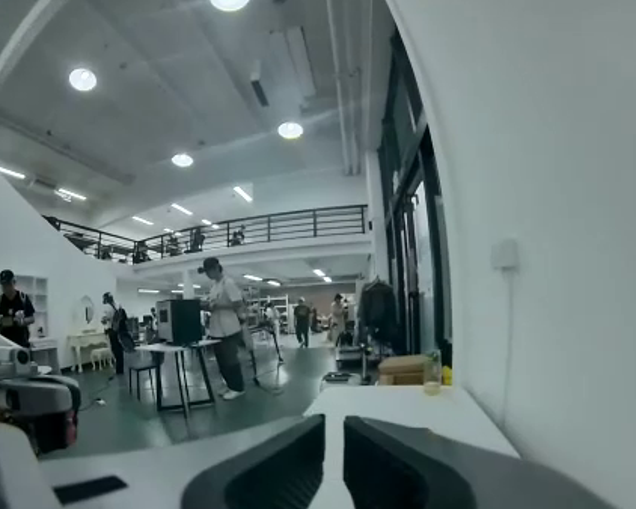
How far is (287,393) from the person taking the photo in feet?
7.842

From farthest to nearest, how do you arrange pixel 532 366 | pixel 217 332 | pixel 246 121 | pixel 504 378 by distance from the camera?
pixel 246 121 → pixel 217 332 → pixel 504 378 → pixel 532 366

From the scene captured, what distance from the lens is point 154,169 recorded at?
19.353 feet

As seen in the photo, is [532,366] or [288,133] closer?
[532,366]

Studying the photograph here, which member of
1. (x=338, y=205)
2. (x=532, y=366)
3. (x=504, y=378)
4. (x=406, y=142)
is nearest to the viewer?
(x=532, y=366)

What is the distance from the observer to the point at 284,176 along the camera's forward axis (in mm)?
6662

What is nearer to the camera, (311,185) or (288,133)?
(288,133)

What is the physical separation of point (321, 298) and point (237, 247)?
270.3cm

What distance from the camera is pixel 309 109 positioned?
15.094 feet

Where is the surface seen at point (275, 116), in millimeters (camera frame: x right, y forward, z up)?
(-943, 4776, 3044)

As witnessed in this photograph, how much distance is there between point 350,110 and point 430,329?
13.842 ft

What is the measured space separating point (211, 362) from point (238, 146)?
200.38 inches

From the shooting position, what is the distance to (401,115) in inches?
132.07

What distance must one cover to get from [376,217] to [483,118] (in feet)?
14.381

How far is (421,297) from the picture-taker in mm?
2500

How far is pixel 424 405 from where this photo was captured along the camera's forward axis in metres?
0.616

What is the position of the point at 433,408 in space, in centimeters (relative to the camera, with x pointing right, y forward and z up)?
(38.7, 58.5, -50.2)

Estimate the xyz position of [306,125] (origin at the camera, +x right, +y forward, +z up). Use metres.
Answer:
(-0.274, 5.044, 2.956)

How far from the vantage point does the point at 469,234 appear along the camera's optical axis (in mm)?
797

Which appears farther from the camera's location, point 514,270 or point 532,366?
point 514,270

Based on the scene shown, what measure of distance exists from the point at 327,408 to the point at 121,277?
8.326 metres

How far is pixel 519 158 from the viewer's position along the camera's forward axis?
19.08 inches

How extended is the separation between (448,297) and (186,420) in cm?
274.1
